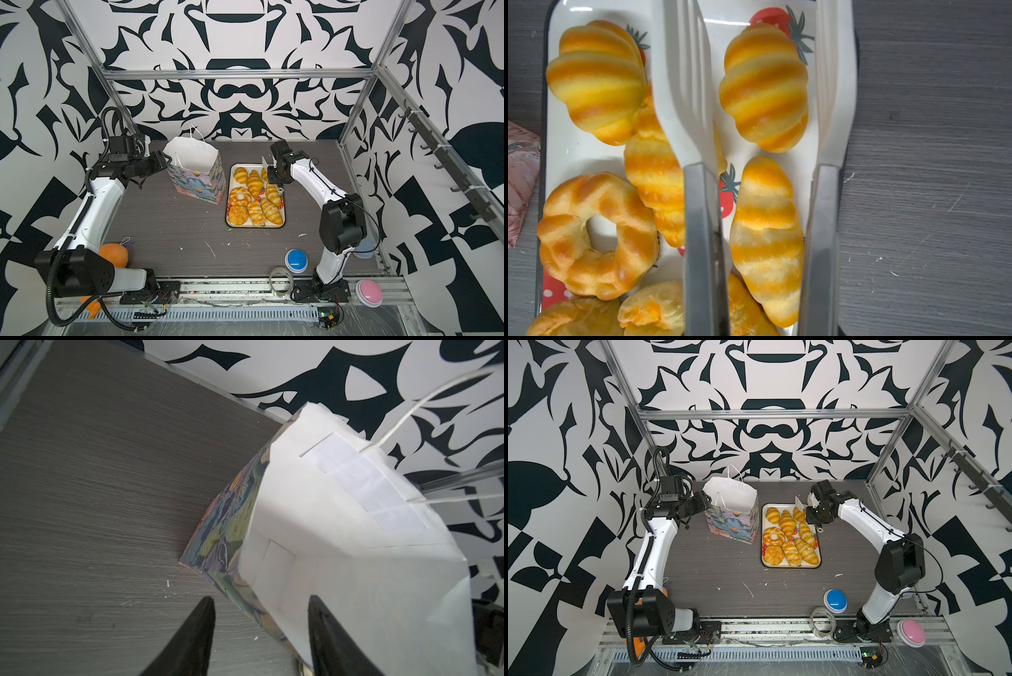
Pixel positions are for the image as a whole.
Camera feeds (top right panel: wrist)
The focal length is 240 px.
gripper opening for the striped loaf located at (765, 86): 63 mm
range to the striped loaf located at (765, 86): 163 mm
